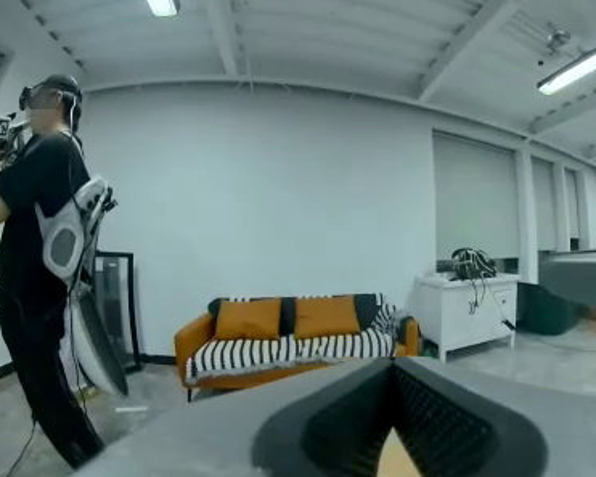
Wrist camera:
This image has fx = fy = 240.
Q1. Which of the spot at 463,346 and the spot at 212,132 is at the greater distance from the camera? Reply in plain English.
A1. the spot at 212,132

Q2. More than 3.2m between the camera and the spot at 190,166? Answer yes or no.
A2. no

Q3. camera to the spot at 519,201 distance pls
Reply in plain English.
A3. Around 2.19m.

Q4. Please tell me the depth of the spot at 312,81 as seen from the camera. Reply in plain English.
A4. It's 2.05m away.

